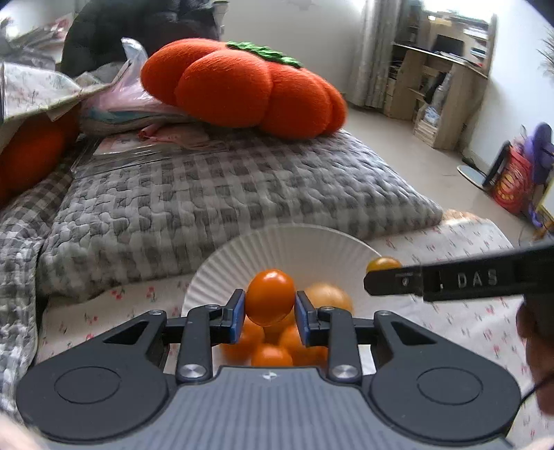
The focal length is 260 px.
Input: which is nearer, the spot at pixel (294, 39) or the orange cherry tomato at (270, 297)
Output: The orange cherry tomato at (270, 297)
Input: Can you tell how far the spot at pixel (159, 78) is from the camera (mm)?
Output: 294 mm
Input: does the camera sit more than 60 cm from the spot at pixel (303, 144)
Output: No
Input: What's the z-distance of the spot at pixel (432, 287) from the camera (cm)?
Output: 9.9 cm
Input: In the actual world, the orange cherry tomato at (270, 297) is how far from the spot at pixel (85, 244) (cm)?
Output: 21.9 cm
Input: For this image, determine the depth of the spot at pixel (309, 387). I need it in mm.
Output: 54 mm
